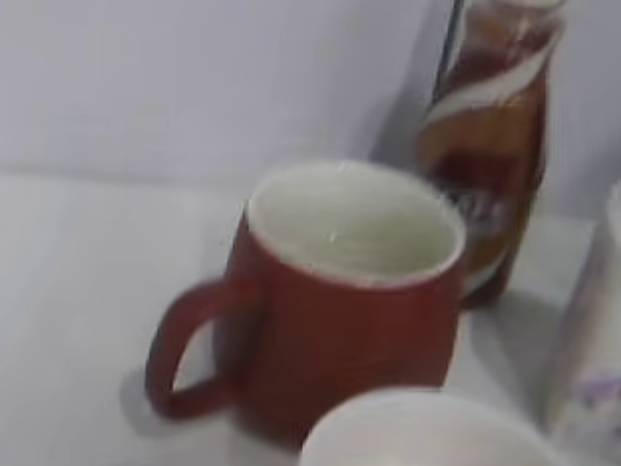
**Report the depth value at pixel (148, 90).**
48 centimeters

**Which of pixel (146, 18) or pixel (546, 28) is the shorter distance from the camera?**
pixel (546, 28)

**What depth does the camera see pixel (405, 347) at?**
33 centimeters

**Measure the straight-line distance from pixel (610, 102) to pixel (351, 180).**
19 centimeters

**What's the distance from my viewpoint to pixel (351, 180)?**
38 centimeters

